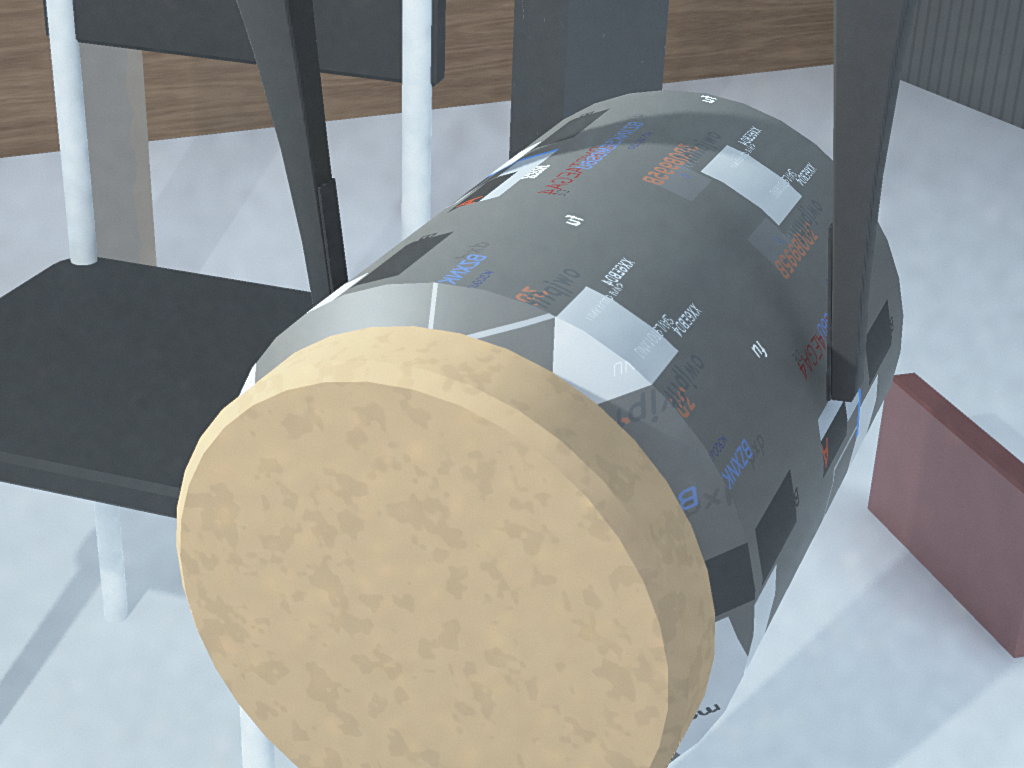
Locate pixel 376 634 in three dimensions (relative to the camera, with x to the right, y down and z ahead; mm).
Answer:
(-18, 34, 218)

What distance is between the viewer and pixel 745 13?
4.14m

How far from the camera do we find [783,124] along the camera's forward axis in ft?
0.93

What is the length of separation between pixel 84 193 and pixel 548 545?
61.36 inches

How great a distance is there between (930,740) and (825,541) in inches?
16.24

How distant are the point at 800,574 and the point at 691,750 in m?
0.40

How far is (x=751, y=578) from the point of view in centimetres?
21.3

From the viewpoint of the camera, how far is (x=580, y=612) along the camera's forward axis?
0.20 metres

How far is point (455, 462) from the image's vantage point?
7.86 inches

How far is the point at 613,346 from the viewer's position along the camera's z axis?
20.8cm

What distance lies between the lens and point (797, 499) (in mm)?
231

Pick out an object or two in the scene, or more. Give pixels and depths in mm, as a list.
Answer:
- jar (540,456): 194 mm

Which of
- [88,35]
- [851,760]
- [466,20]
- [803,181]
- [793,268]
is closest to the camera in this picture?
[793,268]

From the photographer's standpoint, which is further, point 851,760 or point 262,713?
point 851,760

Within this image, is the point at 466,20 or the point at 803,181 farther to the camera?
the point at 466,20

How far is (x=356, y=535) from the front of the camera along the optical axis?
212mm

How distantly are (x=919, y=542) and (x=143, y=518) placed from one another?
102.1 cm

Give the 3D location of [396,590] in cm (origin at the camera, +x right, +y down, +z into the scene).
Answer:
(-1.5, 2.7, 21.3)
